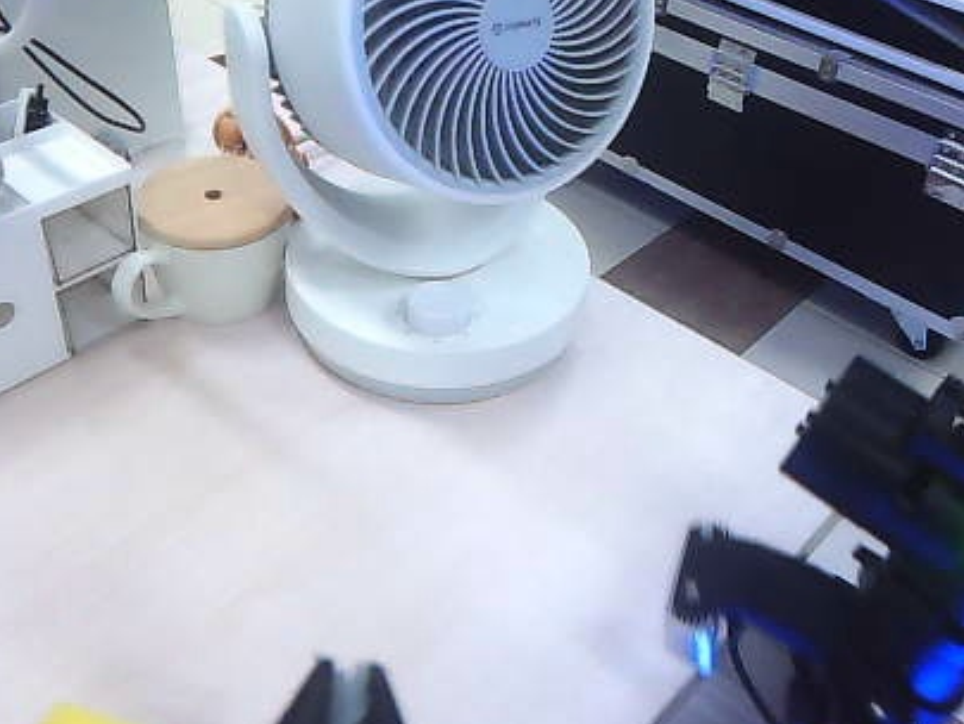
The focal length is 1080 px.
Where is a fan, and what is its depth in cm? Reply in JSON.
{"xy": [451, 32], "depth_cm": 55.8}
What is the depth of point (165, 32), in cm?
85.5
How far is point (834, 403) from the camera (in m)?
0.463
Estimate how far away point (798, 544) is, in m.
0.608
